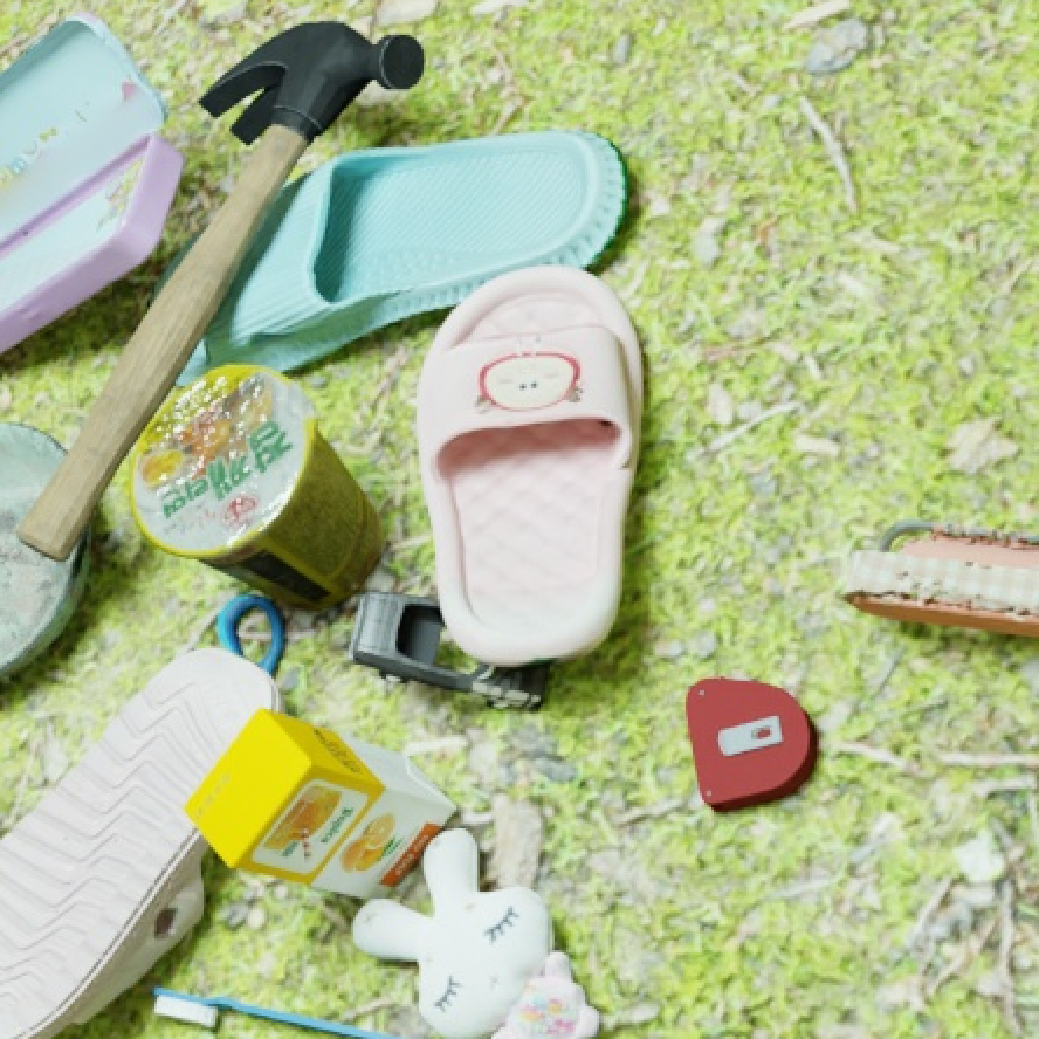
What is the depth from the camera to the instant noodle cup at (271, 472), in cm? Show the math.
Opposite edges: (132, 509), (375, 509)
True size parallel to the image plane ≈ 11.7 cm
Apparent size = 375 - 132 = 243 px
Focal length ≈ 2150 px
Depth = focal length · true size / apparent size = 2150 · 11.7 / 243 = 103.5 cm
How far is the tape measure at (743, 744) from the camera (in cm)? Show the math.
Opposite edges: (726, 677), (726, 811)
True size parallel to the image plane ≈ 5.8 cm
Apparent size = 811 - 677 = 134 px
Depth = focal length · true size / apparent size = 2150 · 5.8 / 134 = 93.1 cm
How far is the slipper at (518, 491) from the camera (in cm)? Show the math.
Opposite edges: (530, 268), (530, 663)
True size parallel to the image plane ≈ 18.2 cm
Apparent size = 663 - 268 = 395 px
Depth = focal length · true size / apparent size = 2150 · 18.2 / 395 = 99.1 cm
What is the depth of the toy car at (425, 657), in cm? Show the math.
Opposite edges: (353, 622), (549, 676)
True size parallel to the image plane ≈ 9.3 cm
Apparent size = √((549 - 353)² + (676 - 622)²) = 203 px
Depth = focal length · true size / apparent size = 2150 · 9.3 / 203 = 98.5 cm
